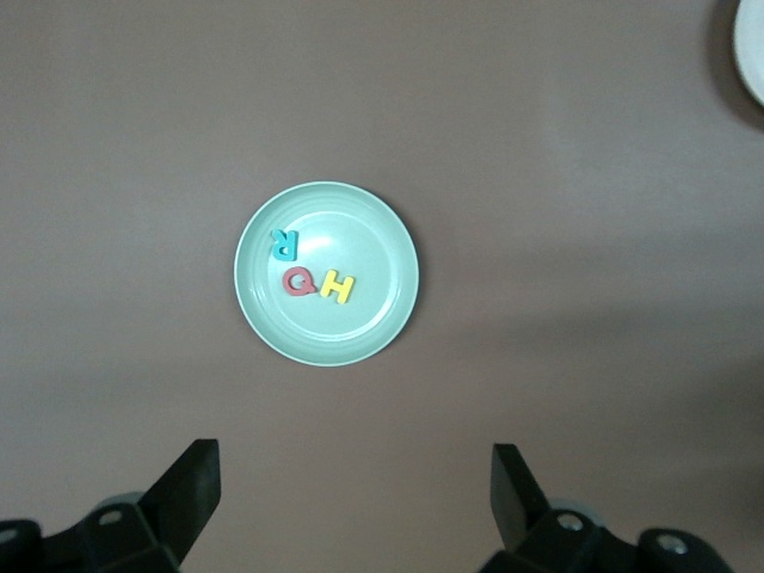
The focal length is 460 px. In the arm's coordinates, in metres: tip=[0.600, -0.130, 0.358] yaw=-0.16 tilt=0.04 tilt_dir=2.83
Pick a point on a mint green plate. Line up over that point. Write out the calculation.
Mint green plate: pixel (351, 235)
Spot straight below the gripper: (388, 322)
Offset right in the image ≈ -0.040 m
Offset up in the image ≈ 0.096 m
Image right, in the arm's axes = (cos(yaw), sin(yaw)) = (cos(-0.16), sin(-0.16)) = (0.987, -0.159)
Image up, in the arm's axes = (-sin(yaw), cos(yaw)) = (0.159, 0.987)
Move = offset right × image right + offset up × image up = -0.040 × (0.987, -0.159) + 0.096 × (0.159, 0.987) = (-0.024, 0.101) m
Target = tip + move = (0.600, -0.130) + (-0.024, 0.101) = (0.576, -0.029) m
Length of the move = √((-0.024)² + 0.101²) = 0.104 m
Lined up before moving (within 0.02 m)? 0.104 ≥ 0.02, so no
